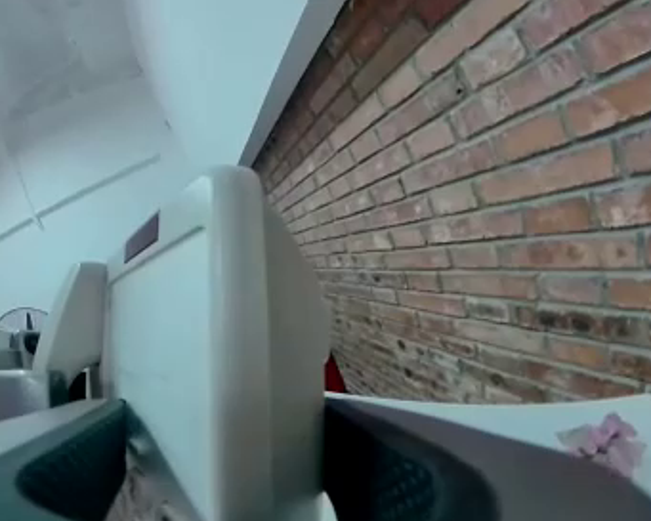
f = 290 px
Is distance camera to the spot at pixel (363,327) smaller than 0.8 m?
No
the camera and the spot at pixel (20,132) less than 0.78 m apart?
No
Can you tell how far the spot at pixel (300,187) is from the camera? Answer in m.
1.08
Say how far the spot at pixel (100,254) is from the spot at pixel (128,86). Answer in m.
1.58
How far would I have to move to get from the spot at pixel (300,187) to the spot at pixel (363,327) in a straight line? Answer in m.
0.58
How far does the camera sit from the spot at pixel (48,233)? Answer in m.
1.63
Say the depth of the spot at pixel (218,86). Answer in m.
0.84
